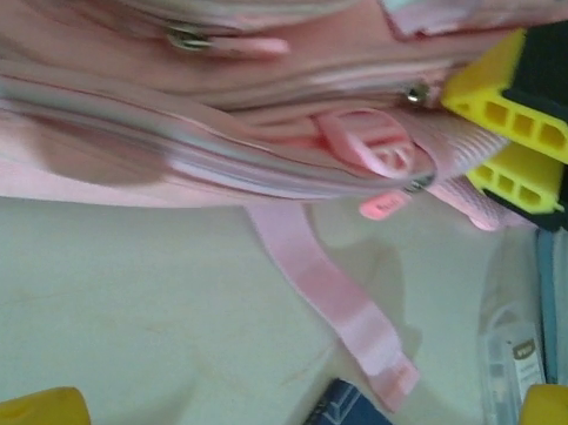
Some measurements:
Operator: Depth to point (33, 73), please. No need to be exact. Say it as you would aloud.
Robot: one hundred fourteen millimetres
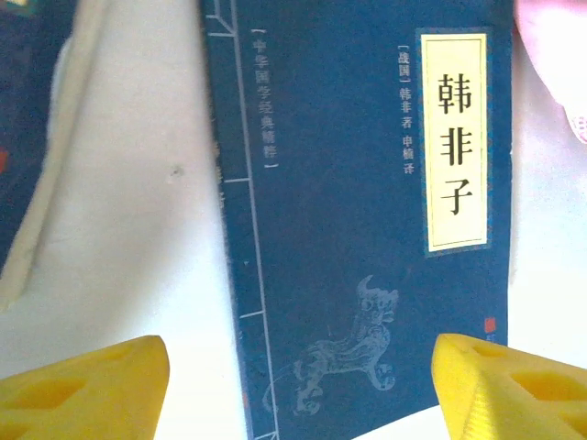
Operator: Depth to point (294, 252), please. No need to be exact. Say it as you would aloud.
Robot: one hundred thirty-six millimetres
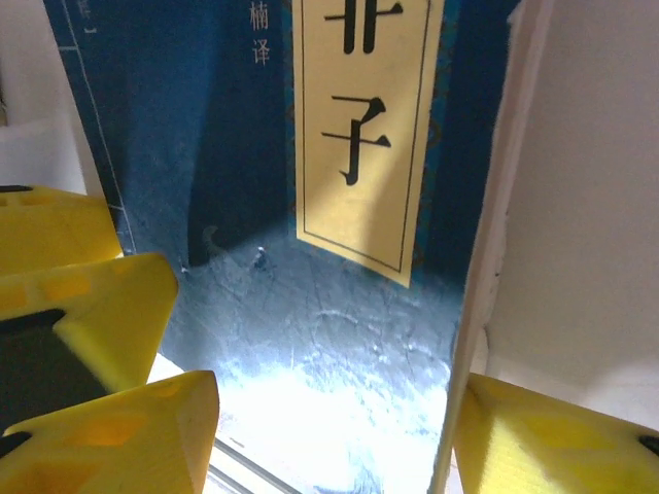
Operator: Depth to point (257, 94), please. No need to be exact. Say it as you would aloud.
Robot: eighty-nine millimetres
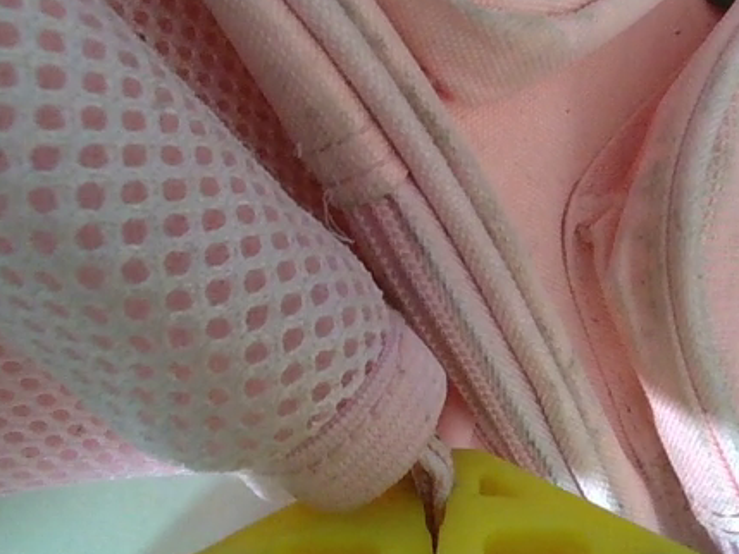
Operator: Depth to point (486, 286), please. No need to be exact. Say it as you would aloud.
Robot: eighty-nine millimetres
